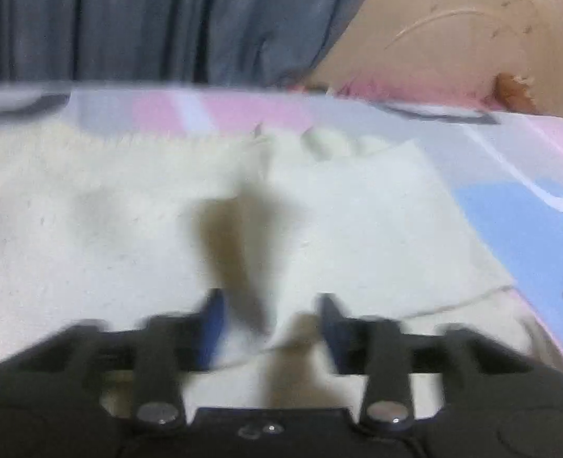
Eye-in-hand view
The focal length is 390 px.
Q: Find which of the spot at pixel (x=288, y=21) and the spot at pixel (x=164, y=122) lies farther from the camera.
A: The spot at pixel (x=288, y=21).
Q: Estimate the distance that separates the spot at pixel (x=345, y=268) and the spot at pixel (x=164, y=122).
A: 17.1 centimetres.
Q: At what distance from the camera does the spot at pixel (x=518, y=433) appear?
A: 5.1 centimetres.
